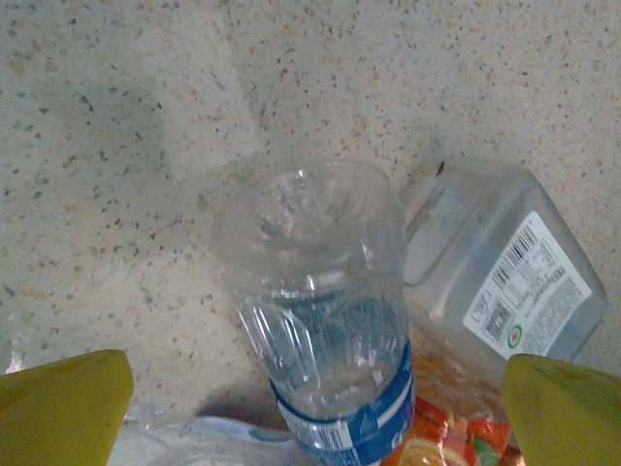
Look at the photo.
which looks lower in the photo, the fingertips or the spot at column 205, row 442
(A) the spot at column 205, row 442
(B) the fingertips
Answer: A
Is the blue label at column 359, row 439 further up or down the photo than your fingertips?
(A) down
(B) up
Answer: A
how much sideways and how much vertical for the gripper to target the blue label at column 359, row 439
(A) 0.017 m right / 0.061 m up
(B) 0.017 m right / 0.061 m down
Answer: B
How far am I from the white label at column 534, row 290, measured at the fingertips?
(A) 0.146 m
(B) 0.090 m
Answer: A
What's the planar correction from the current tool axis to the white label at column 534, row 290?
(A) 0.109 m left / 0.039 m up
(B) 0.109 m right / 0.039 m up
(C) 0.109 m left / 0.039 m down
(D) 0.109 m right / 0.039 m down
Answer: D
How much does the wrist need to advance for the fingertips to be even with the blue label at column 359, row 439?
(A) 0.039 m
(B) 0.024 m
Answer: B
